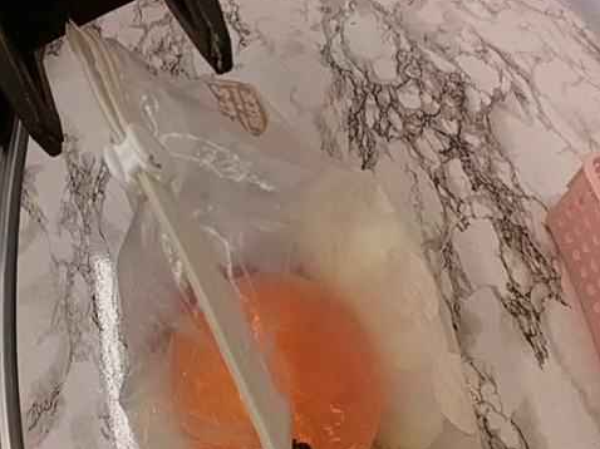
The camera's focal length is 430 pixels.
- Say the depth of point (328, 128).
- 36.5 cm
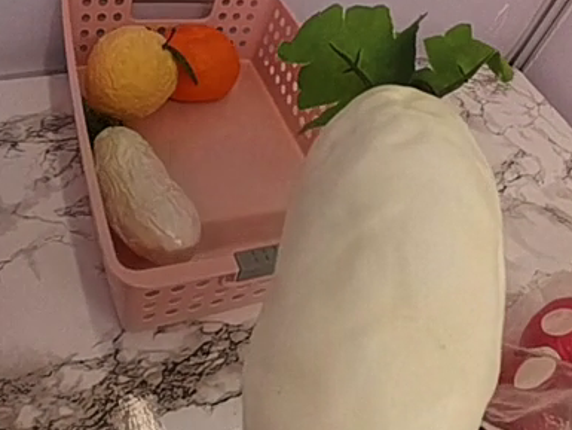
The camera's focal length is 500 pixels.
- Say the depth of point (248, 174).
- 41.2 cm
